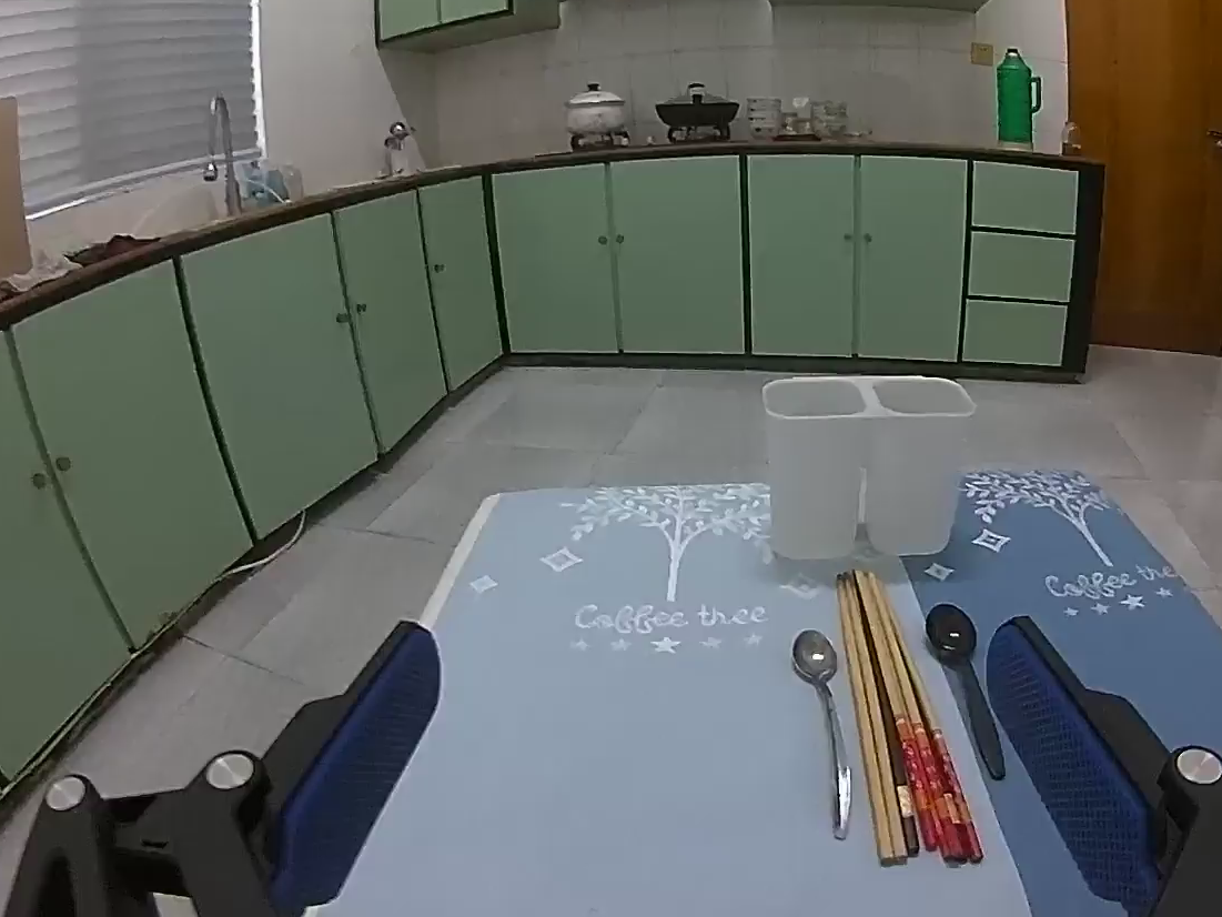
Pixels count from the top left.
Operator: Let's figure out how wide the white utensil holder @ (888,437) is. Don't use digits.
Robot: fourteen centimetres
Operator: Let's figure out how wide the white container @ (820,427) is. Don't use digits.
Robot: seven centimetres
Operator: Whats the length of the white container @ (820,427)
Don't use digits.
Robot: fourteen centimetres
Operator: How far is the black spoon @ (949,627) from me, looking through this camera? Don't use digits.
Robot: forty-one centimetres
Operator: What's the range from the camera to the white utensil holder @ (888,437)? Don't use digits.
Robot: forty-six centimetres
